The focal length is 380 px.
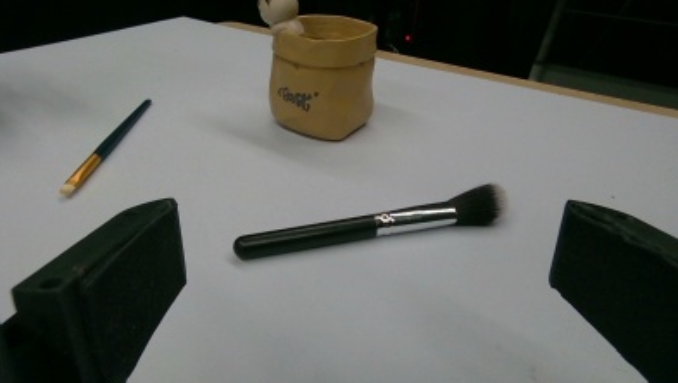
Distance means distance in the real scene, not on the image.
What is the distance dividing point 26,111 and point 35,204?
163 millimetres

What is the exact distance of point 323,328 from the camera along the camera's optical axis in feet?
0.52

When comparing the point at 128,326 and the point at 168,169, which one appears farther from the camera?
the point at 168,169

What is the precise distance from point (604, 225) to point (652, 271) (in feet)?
0.04

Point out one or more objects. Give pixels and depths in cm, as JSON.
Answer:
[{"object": "pot", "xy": [321, 62], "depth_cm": 25.7}, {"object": "makeup brush", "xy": [373, 223], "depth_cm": 19.9}, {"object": "thin brush", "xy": [104, 149], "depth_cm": 27.0}]

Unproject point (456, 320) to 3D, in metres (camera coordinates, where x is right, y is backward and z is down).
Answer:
(0.051, -0.164, 0.056)

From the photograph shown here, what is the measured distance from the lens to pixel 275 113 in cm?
30.6

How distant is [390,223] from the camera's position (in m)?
0.20

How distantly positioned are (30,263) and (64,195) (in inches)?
2.34

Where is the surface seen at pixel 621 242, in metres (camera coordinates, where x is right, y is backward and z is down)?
(0.055, -0.074, 0.010)

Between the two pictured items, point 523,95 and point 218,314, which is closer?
point 218,314

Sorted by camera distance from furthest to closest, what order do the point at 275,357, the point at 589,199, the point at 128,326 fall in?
the point at 589,199
the point at 275,357
the point at 128,326

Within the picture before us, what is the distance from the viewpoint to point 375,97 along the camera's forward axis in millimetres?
370

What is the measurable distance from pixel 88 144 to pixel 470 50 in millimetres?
1652

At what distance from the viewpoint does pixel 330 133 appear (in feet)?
0.94

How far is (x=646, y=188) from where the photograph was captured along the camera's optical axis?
0.816ft

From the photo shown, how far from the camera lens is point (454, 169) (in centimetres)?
26.4

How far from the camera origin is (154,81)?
0.39m
